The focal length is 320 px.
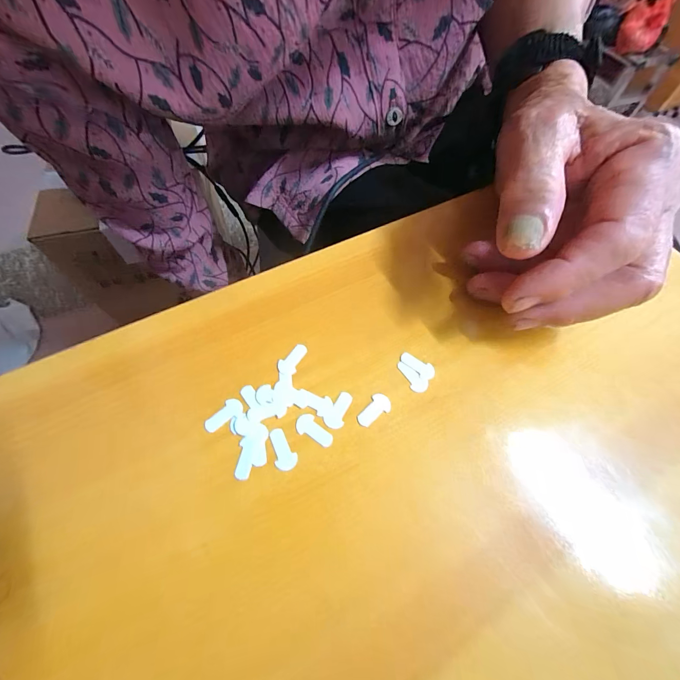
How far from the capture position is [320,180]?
0.29 meters

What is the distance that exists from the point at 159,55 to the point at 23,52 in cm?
5.8

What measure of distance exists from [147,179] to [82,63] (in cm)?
10.2

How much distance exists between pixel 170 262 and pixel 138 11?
21.2 centimetres

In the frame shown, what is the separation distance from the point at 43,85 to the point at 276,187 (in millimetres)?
170

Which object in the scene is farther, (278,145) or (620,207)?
(278,145)

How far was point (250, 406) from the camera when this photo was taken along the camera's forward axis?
138 millimetres

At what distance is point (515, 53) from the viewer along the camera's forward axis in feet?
0.69

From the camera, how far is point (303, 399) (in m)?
0.14

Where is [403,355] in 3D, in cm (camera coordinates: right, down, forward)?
(3.0, 0.8, 15.5)

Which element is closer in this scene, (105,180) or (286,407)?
(286,407)

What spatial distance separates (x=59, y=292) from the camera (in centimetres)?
73.8

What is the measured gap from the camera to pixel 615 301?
137 millimetres

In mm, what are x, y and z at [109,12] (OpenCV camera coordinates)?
(-105, -148, 144)

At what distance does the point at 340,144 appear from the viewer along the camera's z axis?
277 millimetres

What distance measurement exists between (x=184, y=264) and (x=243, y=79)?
0.20 metres

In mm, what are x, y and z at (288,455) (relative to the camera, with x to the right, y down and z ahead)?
(-21, 47, 130)

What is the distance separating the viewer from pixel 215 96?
7.67 inches

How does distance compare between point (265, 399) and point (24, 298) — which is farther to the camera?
point (24, 298)

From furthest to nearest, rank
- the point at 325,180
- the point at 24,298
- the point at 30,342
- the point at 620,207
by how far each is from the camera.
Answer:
the point at 24,298, the point at 30,342, the point at 325,180, the point at 620,207

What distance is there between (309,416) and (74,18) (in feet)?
0.65

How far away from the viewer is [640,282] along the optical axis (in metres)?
0.13

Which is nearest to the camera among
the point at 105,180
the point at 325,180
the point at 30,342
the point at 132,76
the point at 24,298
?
the point at 132,76
